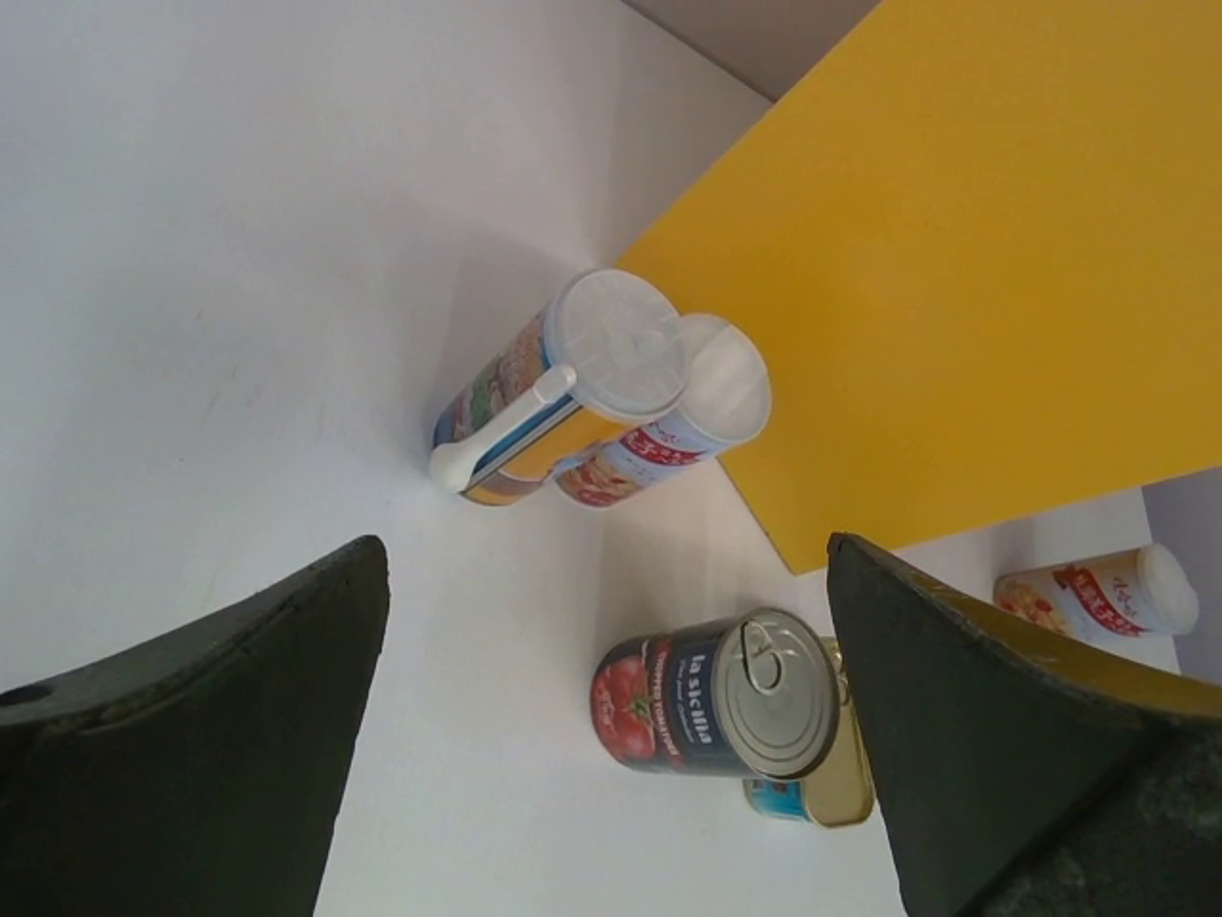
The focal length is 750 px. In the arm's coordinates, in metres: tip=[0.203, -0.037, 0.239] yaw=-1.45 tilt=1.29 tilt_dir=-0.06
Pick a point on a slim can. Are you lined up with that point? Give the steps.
Slim can: pixel (722, 409)
Where the gripper would land if it went straight down: (343, 660)
Gap right in the image ≈ 0.133 m
Gap up in the image ≈ 0.109 m
Image right, in the arm's axes = (cos(yaw), sin(yaw)) = (cos(-1.45), sin(-1.45)) = (0.121, -0.993)
Image up, in the arm's axes = (-sin(yaw), cos(yaw)) = (0.993, 0.121)
Move = gap right × image right + gap up × image up = 0.133 × (0.121, -0.993) + 0.109 × (0.993, 0.121) = (0.124, -0.119) m
New position = tip + move = (0.203, -0.037) + (0.124, -0.119) = (0.327, -0.156) m
Length of the move = √(0.124² + (-0.119)²) = 0.172 m
Lined up (within 0.02 m)? 0.172 ≥ 0.02, so no
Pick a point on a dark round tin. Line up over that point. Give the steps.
Dark round tin: pixel (722, 698)
Where the gripper would land if it went straight down: (343, 660)
Gap right in the image ≈ 0.137 m
Gap up in the image ≈ -0.019 m
Image right, in the arm's axes = (cos(yaw), sin(yaw)) = (cos(-1.45), sin(-1.45)) = (0.121, -0.993)
Image up, in the arm's axes = (-sin(yaw), cos(yaw)) = (0.993, 0.121)
Move = gap right × image right + gap up × image up = 0.137 × (0.121, -0.993) + (-0.019) × (0.993, 0.121) = (-0.002, -0.138) m
New position = tip + move = (0.203, -0.037) + (-0.002, -0.138) = (0.201, -0.175) m
Length of the move = √((-0.002)² + (-0.138)²) = 0.138 m
Already lined up (within 0.02 m)? 0.138 ≥ 0.02, so no
